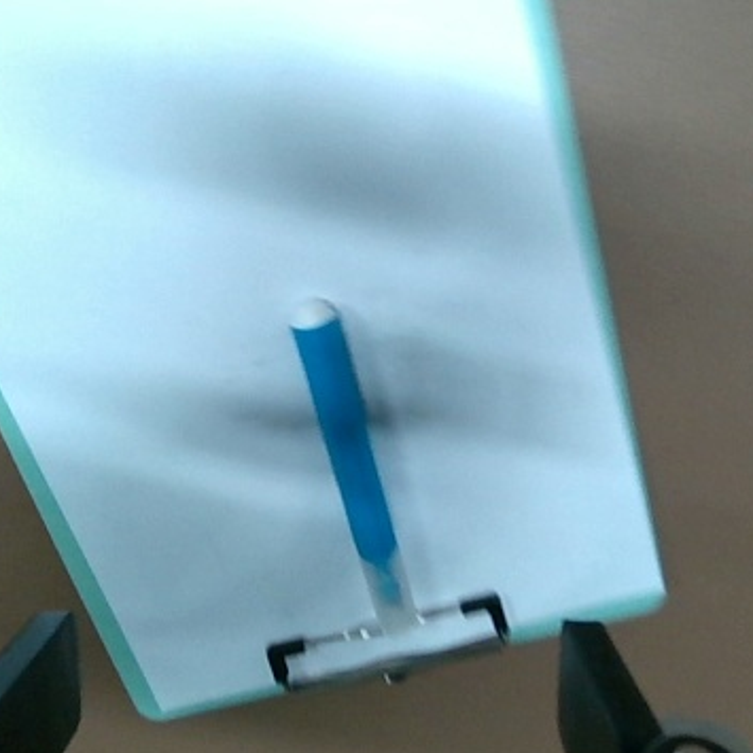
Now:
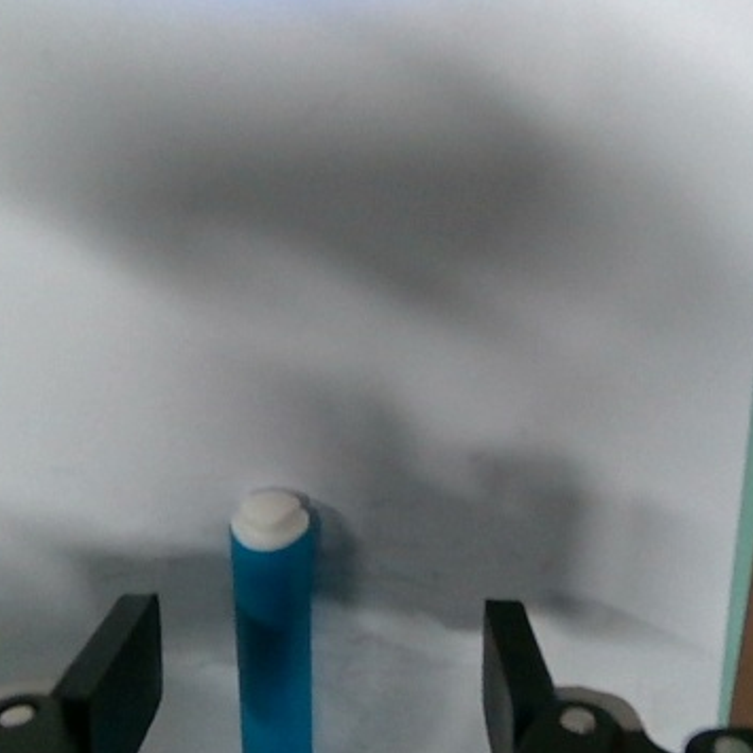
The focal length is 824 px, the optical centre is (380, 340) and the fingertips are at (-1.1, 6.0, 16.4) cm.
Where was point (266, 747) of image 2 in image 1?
[350, 468]
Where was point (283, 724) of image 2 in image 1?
[356, 451]
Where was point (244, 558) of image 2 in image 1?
[303, 339]
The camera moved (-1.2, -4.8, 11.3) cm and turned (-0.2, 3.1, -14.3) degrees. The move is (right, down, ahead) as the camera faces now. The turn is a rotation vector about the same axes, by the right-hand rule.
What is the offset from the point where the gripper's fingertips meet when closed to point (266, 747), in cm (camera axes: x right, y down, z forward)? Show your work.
Same point in image 1: (350, 468)
Lens distortion: small
Corrected for the turn = (350, 468) rotated by (0.2, -3.1, 14.3) degrees = (275, 449)
Disparity in y = 449 − 747 = -298 px
Pixels from centre = 449 − 340 = 109 px
Depth = (focal length × move down − pixels from centre × move ahead) ÷ disparity = (824 × (-4.8) − 109 × 11.3) ÷ (-298) = (-3955.2 − 1231.7) ÷ (-298) = -5186.9 ÷ (-298) = 17.4 cm
Right of the camera = (x − centre x) × depth ÷ focal length = (266 − 380) × 17.4 ÷ 824 = -2.4 cm
Down from the camera = (y − centre y) × depth ÷ focal length = (747 − 340) × 17.4 ÷ 824 = 8.6 cm
From the fingertips = (right, down, depth) − fingertips = (-2.4, 8.6, 17.4) − (-1.1, 6.0, 16.4) = (-1.3, 2.6, 1.0) cm
Between the fingers? no
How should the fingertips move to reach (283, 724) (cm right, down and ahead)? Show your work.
Same point in image 1: (356, 451)
Lens distortion: small
Corrected for the turn = (356, 451) rotated by (0.2, -3.1, 14.3) degrees = (285, 434)
Disparity in y = 434 − 724 = -290 px
Pixels from centre = 434 − 340 = 94 px
Depth = (focal length × move down − pixels from centre × move ahead) ÷ disparity = (824 × (-4.8) − 94 × 11.3) ÷ (-290) = (-3955.2 − 1062.2) ÷ (-290) = -5017.4 ÷ (-290) = 17.3 cm
Right of the camera = (x − centre x) × depth ÷ focal length = (283 − 380) × 17.3 ÷ 824 = -2.0 cm
Down from the camera = (y − centre y) × depth ÷ focal length = (724 − 340) × 17.3 ÷ 824 = 8.1 cm
From the fingertips = (right, down, depth) − fingertips = (-2.0, 8.1, 17.3) − (-1.1, 6.0, 16.4) = (-0.9, 2.1, 0.9) cm
Between the fingers? no
